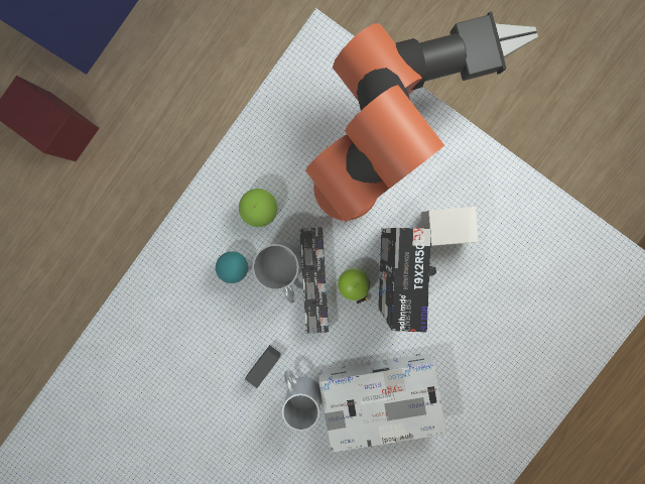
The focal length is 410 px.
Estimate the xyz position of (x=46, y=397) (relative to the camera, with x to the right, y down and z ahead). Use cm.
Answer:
(-60.6, 34.2, 89.3)

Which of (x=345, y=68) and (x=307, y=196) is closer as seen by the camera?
(x=345, y=68)

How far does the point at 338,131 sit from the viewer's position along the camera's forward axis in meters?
0.86

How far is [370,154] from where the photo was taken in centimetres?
59.2

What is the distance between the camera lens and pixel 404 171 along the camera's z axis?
0.57 metres

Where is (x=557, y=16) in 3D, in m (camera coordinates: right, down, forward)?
(1.010, -0.967, 1.744)

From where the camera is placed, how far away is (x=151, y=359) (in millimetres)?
885

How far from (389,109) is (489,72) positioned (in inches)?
9.90

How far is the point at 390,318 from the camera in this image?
2.275ft

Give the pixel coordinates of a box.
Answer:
[404, 277]

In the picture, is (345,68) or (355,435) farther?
(355,435)

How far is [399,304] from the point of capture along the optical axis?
67.3 centimetres

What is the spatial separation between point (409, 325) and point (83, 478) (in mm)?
805

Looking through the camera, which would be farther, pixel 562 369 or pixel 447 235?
pixel 562 369

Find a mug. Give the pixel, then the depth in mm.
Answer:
(278, 267), 869 mm

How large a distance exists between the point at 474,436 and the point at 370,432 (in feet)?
0.80

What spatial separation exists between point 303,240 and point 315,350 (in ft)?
0.80

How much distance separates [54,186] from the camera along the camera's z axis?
1816 millimetres

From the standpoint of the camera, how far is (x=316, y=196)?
832 millimetres
